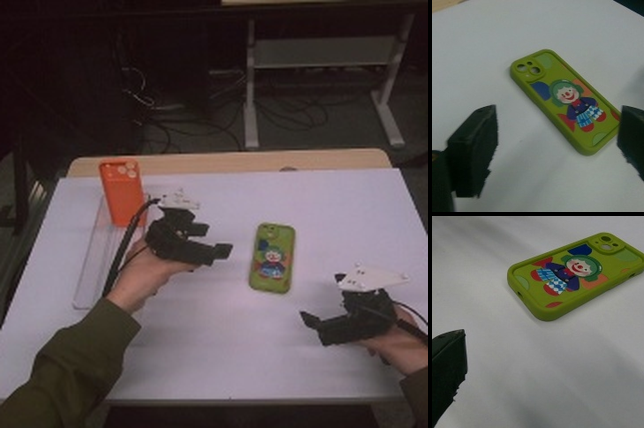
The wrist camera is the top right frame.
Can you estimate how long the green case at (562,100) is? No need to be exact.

~146 mm

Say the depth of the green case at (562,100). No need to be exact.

~227 mm

